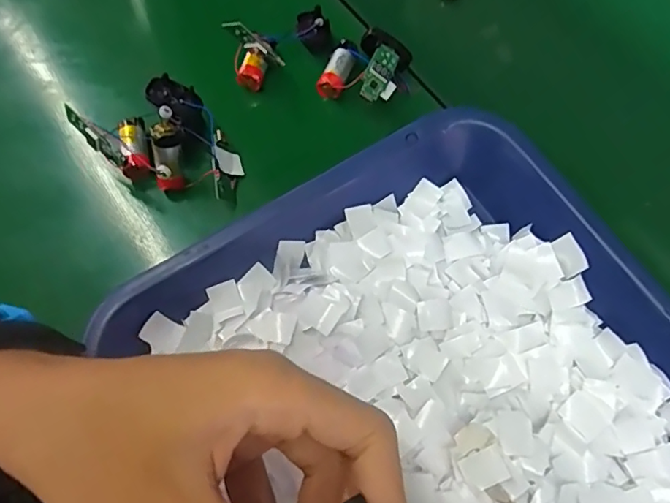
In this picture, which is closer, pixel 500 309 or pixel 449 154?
pixel 500 309

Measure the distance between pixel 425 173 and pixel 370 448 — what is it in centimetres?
17.1

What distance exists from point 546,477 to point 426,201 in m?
0.148

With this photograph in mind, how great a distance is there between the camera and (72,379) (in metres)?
0.171

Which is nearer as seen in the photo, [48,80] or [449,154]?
[449,154]

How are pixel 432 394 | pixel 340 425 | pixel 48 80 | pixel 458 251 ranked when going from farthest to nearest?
pixel 48 80 > pixel 458 251 > pixel 432 394 > pixel 340 425

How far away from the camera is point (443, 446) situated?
0.248 meters

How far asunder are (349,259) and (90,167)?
17.0cm

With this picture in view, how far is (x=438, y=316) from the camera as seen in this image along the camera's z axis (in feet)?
0.877

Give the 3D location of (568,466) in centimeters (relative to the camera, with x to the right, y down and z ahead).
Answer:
(10.6, 9.7, 24.4)

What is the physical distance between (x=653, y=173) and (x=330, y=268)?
41.3cm

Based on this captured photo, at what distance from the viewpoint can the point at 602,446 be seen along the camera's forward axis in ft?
0.816

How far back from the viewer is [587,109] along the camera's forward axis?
1.875 ft

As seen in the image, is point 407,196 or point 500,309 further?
point 407,196

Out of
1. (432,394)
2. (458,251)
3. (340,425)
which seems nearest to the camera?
(340,425)

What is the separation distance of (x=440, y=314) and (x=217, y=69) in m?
0.380

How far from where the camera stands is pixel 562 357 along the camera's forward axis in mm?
262

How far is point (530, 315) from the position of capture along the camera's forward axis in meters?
0.271

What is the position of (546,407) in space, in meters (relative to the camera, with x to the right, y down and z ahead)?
(0.101, 0.074, 0.258)

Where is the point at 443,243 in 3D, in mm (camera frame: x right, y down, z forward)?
(58, -5, 291)

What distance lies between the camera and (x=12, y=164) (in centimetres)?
33.4

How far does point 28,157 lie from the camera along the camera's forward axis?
1.093 feet

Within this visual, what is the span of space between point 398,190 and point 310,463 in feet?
0.514
